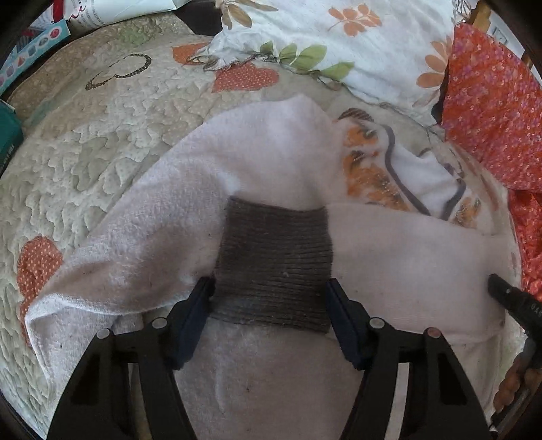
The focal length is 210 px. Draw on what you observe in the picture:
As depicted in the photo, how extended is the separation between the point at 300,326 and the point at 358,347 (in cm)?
4.4

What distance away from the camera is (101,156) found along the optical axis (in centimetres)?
13.2

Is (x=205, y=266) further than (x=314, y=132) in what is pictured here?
No

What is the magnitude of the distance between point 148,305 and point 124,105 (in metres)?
0.21

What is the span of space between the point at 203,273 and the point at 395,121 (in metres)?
0.32

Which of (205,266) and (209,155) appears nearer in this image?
(205,266)

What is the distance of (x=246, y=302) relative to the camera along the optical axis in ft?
0.34

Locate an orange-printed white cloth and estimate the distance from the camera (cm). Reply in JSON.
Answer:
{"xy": [400, 176], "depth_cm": 18.7}

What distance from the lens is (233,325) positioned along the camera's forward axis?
10.5 centimetres

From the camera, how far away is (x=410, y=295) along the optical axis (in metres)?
0.12

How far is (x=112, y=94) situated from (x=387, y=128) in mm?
323

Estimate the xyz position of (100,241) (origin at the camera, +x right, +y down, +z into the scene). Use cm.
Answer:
(-8.7, 0.8, 8.1)

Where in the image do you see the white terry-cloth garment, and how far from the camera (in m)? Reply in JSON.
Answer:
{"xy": [163, 244], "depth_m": 0.102}

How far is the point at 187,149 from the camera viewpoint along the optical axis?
134mm

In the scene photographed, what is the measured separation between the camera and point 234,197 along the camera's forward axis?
0.13 meters

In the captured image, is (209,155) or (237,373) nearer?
(237,373)

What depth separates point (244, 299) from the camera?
10.4 cm

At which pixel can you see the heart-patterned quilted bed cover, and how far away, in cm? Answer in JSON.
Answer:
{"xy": [102, 135], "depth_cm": 14.0}

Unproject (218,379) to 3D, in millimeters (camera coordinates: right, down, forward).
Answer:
(-27, 83, 88)

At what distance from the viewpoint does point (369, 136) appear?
17.8cm
